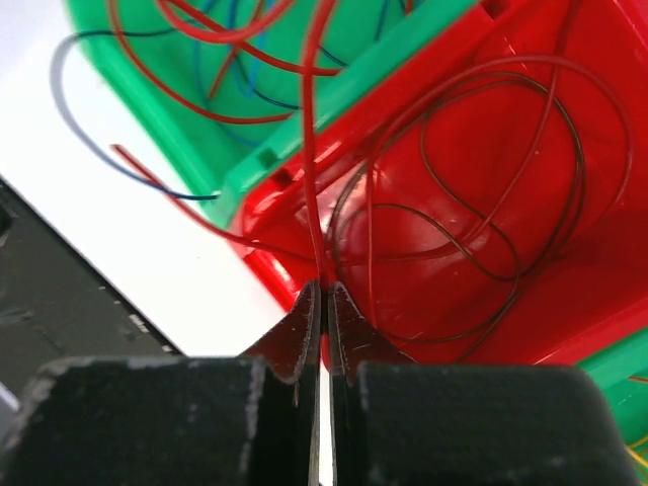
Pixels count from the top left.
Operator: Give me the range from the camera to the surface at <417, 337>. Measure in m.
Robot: Depth: 0.222 m.
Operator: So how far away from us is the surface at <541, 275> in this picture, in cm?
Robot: Its depth is about 18.9 cm.
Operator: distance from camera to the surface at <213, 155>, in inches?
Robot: Estimated at 7.8 in.
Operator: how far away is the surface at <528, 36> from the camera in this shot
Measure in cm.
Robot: About 15.6 cm.
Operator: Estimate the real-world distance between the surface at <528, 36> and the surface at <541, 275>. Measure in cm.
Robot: About 10.5 cm.
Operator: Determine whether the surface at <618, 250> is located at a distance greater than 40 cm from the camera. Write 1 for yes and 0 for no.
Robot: 0
